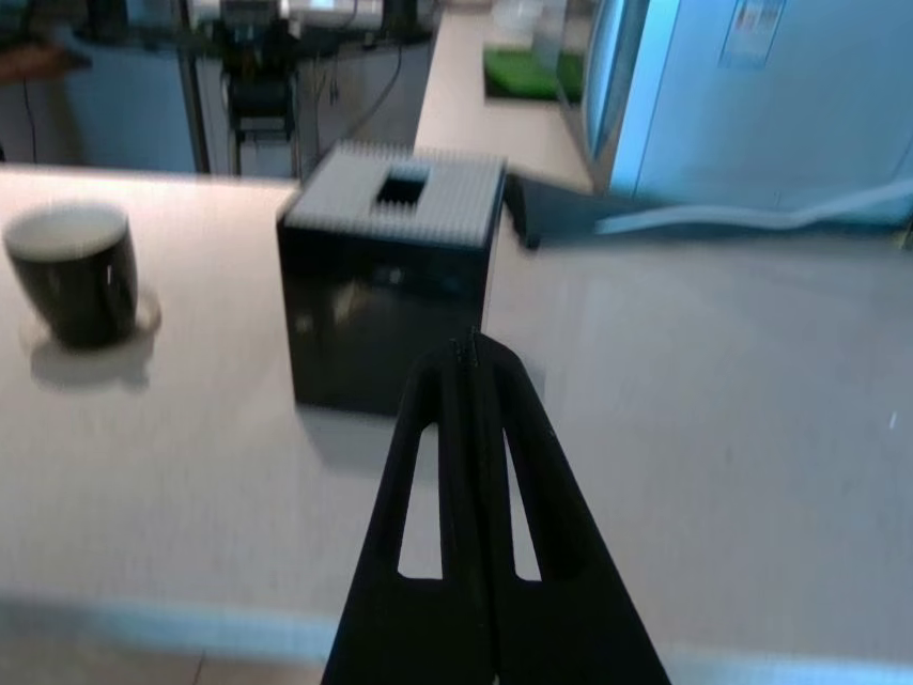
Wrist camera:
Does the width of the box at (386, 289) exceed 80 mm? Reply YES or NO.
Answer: YES.
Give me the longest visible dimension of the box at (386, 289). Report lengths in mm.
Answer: 187 mm.
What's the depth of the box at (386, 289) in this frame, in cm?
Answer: 42.6 cm.
